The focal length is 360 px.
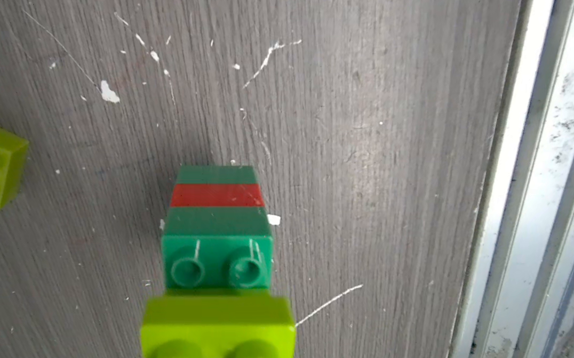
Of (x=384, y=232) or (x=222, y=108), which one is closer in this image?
(x=222, y=108)

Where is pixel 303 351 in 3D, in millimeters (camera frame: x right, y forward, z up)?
(10, 239, -110)

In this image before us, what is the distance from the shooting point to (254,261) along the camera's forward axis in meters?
0.093

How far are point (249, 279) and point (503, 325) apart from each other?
0.761ft

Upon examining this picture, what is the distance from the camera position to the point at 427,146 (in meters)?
0.207

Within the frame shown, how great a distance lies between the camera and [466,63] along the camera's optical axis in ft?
0.646

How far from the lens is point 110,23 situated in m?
0.155

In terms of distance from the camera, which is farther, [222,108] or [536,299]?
[536,299]

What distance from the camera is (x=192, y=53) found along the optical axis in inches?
6.58

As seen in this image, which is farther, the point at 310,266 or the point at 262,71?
the point at 310,266

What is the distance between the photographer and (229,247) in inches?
3.63

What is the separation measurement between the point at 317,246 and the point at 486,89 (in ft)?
0.356

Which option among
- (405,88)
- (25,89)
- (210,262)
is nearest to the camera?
(210,262)

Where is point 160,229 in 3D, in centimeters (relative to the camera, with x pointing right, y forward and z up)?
(-7.1, 19.0, -2.6)

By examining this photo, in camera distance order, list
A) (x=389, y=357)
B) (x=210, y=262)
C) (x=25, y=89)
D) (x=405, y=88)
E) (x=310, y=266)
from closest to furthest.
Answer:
(x=210, y=262) < (x=25, y=89) < (x=405, y=88) < (x=310, y=266) < (x=389, y=357)

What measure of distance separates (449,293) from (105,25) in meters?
0.240

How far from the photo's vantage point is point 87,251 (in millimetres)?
186

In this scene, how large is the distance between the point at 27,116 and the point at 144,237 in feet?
0.273

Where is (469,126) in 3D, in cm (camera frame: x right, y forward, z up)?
(8.8, 20.8, 2.3)

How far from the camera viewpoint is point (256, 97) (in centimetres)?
18.0

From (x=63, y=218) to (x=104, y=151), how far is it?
4.5cm

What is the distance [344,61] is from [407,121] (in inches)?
1.75

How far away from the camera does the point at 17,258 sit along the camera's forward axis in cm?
17.8
